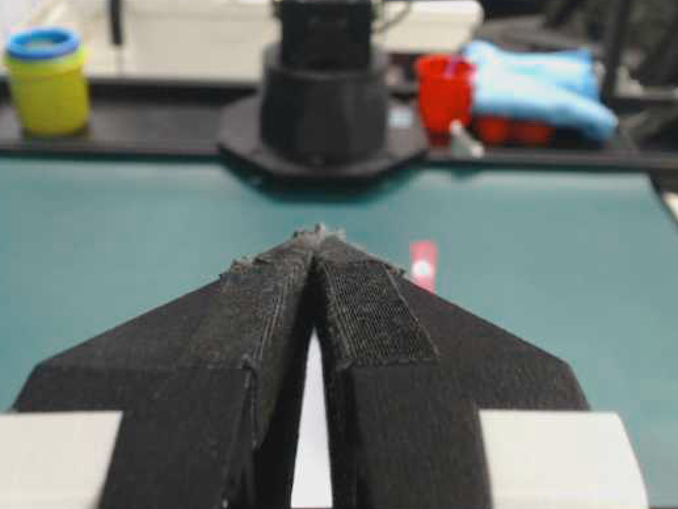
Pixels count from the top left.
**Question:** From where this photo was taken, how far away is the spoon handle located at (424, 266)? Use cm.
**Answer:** Roughly 65.6 centimetres

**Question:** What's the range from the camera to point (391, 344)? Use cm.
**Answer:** Roughly 7.3 centimetres

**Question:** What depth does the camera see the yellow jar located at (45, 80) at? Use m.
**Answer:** Roughly 0.797 metres

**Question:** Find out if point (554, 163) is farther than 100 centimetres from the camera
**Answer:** No

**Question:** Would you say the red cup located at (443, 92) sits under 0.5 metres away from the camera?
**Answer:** No

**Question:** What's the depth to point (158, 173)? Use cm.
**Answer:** Roughly 78.2 centimetres

